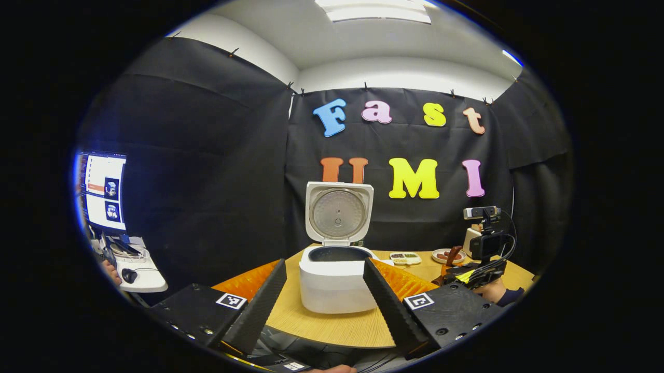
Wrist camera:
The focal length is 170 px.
From where the picture was taken, the point at (330, 224) is about fifty-five centimetres away.
The estimated depth of the point at (375, 194) from the camera is one hundred three centimetres.
Measured point to point, the white rice cooker at (332, 282) and the point at (375, 194) are eighty-two centimetres apart.
The photo places the white rice cooker at (332, 282) at a depth of twenty-eight centimetres.
The point at (331, 142) is at a depth of one hundred fourteen centimetres.
In camera coordinates, the point at (378, 153) has a depth of one hundred six centimetres.
